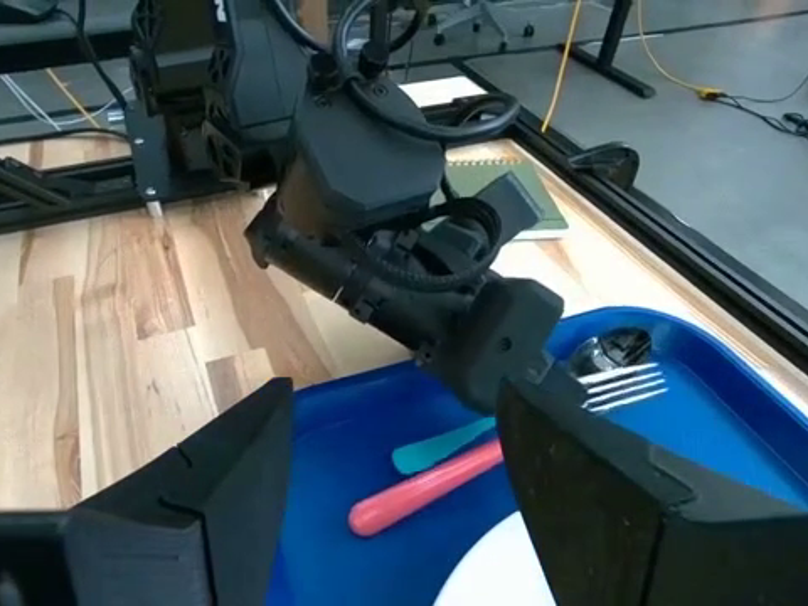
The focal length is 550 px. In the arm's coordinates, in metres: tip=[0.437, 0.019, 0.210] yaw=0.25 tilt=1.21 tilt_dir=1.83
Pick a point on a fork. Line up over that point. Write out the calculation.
Fork: pixel (477, 463)
Spot straight below the gripper: below the picture
Offset right in the picture ≈ 0.060 m
Offset up in the picture ≈ 0.113 m
Picture right, in the arm's axes = (cos(yaw), sin(yaw)) = (cos(0.25), sin(0.25)) = (0.969, 0.247)
Picture up, in the arm's axes = (-sin(yaw), cos(yaw)) = (-0.247, 0.969)
Move = offset right × picture right + offset up × picture up = 0.060 × (0.969, 0.247) + 0.113 × (-0.247, 0.969) = (0.030, 0.124) m
New position = tip + move = (0.437, 0.019) + (0.030, 0.124) = (0.467, 0.143) m
Length of the move = √(0.030² + 0.124²) = 0.128 m
Lined up already (within 0.02 m)? 0.128 ≥ 0.02, so no
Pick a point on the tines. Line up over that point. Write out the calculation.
Tines: pixel (623, 391)
Spot straight below the gripper: below the picture
Offset right in the picture ≈ 0.173 m
Offset up in the picture ≈ 0.175 m
Picture right, in the arm's axes = (cos(yaw), sin(yaw)) = (cos(0.25), sin(0.25)) = (0.969, 0.247)
Picture up, in the arm's axes = (-sin(yaw), cos(yaw)) = (-0.247, 0.969)
Move = offset right × picture right + offset up × picture up = 0.173 × (0.969, 0.247) + 0.175 × (-0.247, 0.969) = (0.124, 0.212) m
New position = tip + move = (0.437, 0.019) + (0.124, 0.212) = (0.561, 0.231) m
Length of the move = √(0.124² + 0.212²) = 0.246 m
Lined up already (within 0.02 m)? 0.246 ≥ 0.02, so no
